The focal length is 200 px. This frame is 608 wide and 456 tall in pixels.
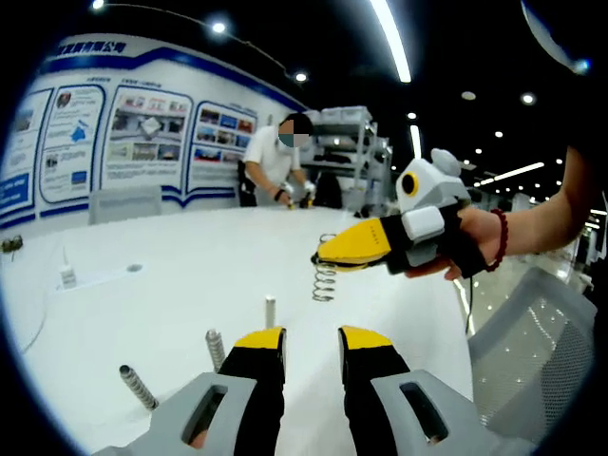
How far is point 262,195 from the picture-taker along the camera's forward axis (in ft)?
5.048

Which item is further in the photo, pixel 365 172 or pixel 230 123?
pixel 365 172

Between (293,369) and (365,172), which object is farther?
(365,172)

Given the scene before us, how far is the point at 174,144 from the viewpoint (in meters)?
1.640

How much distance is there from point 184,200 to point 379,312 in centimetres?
229.8

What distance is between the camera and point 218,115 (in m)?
1.977

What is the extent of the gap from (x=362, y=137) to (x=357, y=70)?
1.542m

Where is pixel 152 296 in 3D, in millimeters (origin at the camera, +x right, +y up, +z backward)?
(-259, -106, -249)

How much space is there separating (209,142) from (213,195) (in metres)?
0.654

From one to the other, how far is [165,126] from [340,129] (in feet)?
7.018

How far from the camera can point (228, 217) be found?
958 mm

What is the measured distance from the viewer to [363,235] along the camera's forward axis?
0.135 meters

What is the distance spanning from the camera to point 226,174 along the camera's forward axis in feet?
7.752

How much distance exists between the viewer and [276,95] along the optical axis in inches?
104.25

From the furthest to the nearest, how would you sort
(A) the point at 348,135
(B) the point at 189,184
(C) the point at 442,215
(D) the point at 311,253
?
(A) the point at 348,135
(B) the point at 189,184
(D) the point at 311,253
(C) the point at 442,215

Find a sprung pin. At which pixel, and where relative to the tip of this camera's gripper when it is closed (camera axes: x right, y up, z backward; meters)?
(216, 349), offset (-0.088, -0.048, -0.033)

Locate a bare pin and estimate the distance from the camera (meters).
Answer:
(269,310), 0.224 meters

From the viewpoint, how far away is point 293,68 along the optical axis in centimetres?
250.5

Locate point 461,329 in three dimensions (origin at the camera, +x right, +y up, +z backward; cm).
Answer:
(26.5, -16.7, -24.5)
